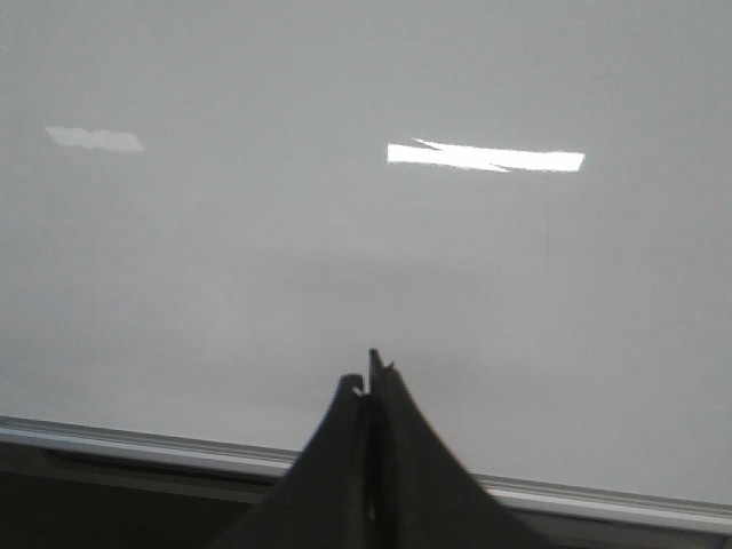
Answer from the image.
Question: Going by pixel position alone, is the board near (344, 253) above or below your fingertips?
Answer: above

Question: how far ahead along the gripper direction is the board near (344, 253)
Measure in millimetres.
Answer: 232 millimetres

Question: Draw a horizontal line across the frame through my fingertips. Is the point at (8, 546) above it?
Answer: no

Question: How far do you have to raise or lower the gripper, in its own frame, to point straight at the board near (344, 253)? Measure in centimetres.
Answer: 4.8 centimetres down

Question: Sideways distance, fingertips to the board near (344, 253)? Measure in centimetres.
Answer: 1.6 centimetres to the left

